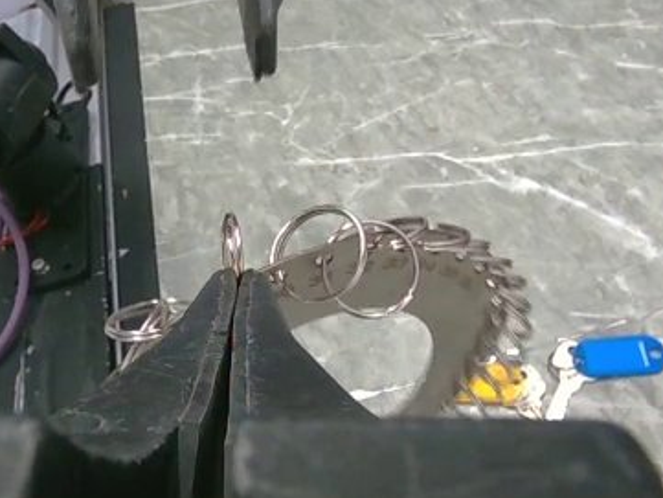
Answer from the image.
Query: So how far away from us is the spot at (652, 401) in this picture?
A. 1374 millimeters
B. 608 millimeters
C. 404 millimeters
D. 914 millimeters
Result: C
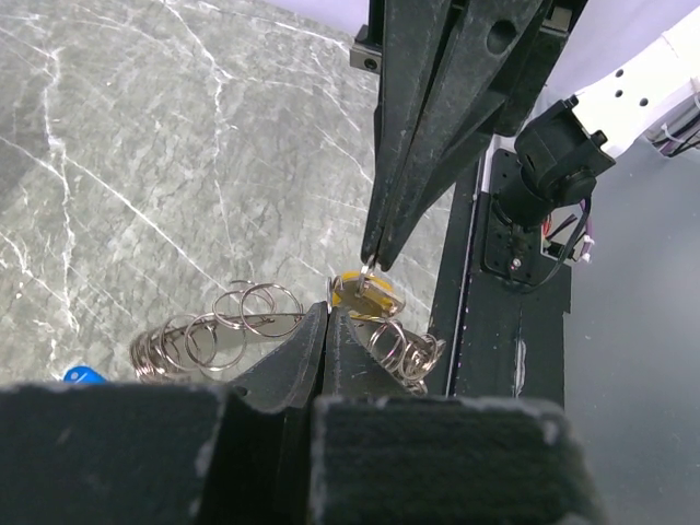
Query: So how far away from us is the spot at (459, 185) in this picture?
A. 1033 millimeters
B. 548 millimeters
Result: B
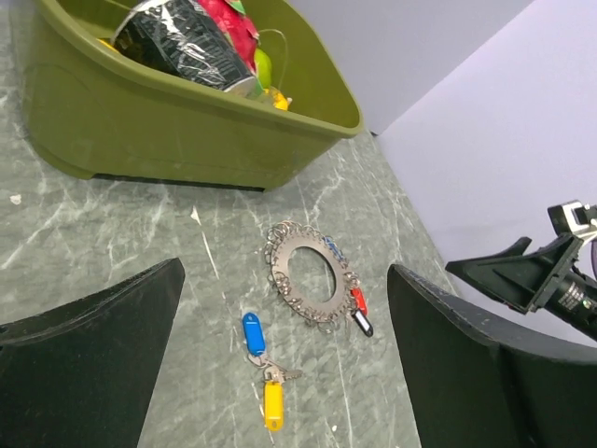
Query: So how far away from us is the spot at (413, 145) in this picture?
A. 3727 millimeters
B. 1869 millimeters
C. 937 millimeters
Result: C
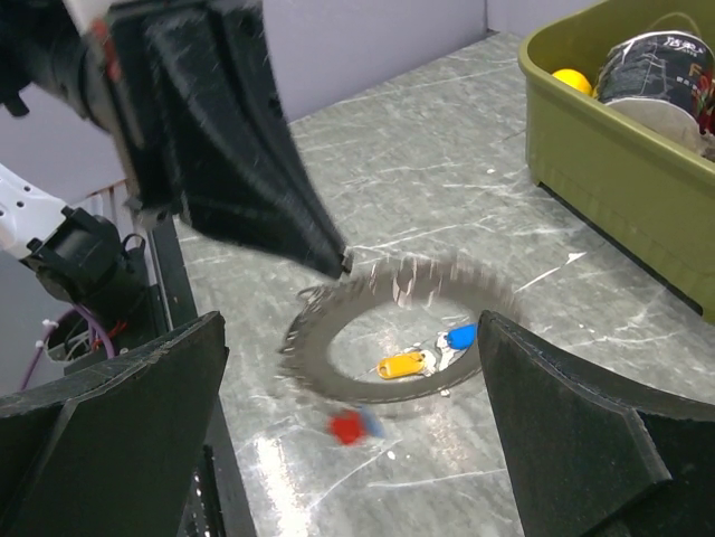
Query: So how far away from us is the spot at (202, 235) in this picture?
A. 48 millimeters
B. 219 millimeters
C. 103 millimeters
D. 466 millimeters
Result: B
